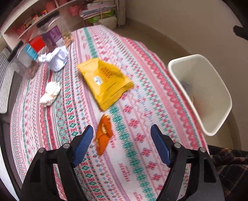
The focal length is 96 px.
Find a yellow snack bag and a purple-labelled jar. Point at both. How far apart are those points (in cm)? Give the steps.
Yellow snack bag: at (105, 82), depth ≈ 19.3 cm
Purple-labelled jar: at (54, 34), depth ≈ 19.3 cm
Difference in the image plane ≈ 26.6 cm
Depth difference = 19.3 − 19.3 = 0.0 cm
Total distance = √(difference in the image plane² + depth difference²) = √(26.6² + 0.0²) = 26.6 cm
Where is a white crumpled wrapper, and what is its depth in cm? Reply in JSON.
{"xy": [56, 58], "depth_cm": 21.2}
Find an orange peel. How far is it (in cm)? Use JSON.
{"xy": [104, 133], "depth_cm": 15.5}
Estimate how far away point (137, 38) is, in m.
0.667
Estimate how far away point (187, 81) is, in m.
0.352
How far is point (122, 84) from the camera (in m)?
0.177
